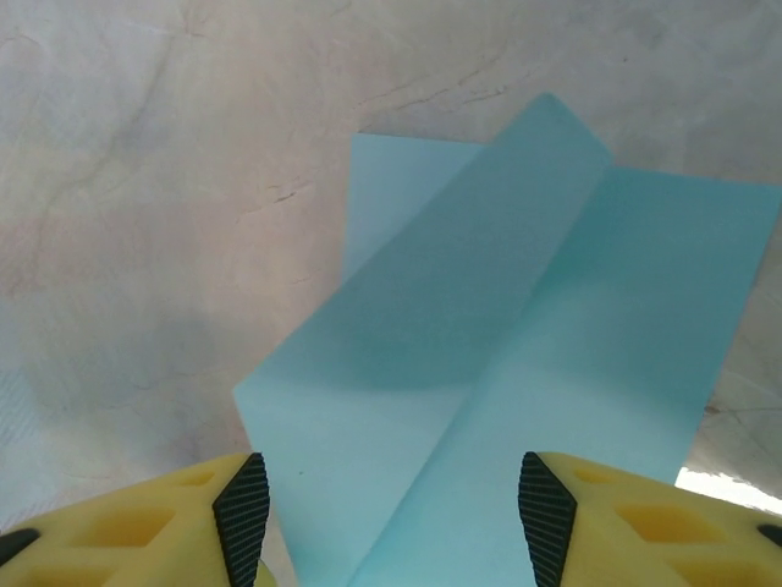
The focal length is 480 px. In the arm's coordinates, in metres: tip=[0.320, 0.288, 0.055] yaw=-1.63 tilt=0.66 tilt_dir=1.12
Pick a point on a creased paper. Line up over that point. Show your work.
Creased paper: pixel (513, 343)
Spot straight below the gripper: (484, 399)
Error right in the image ≈ 0.007 m
Error up in the image ≈ 0.017 m
Image right, in the arm's axes = (cos(yaw), sin(yaw)) = (cos(-1.63), sin(-1.63)) = (-0.059, -0.998)
Image up, in the arm's axes = (-sin(yaw), cos(yaw)) = (0.998, -0.059)
Move = error right × image right + error up × image up = 0.007 × (-0.059, -0.998) + 0.017 × (0.998, -0.059) = (0.017, -0.008) m
Goal = tip + move = (0.320, 0.288) + (0.017, -0.008) = (0.337, 0.280) m
Distance to move = √(0.017² + (-0.008)²) = 0.019 m
Already lined up (within 0.02 m)? 0.019 < 0.02, so yes
